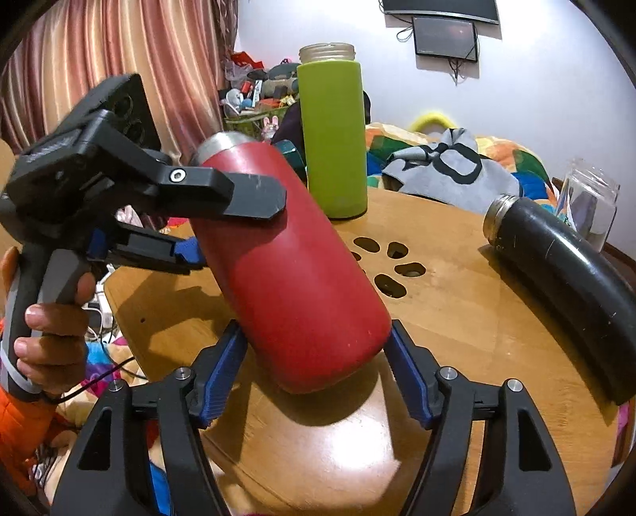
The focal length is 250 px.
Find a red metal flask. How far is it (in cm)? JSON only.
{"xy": [294, 286], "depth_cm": 8.8}
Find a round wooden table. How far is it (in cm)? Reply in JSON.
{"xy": [456, 317], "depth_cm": 14.1}
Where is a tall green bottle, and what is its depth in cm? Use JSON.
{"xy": [334, 134], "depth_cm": 20.0}
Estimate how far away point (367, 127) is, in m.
0.790
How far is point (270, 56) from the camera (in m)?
1.503
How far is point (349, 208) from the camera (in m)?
0.244
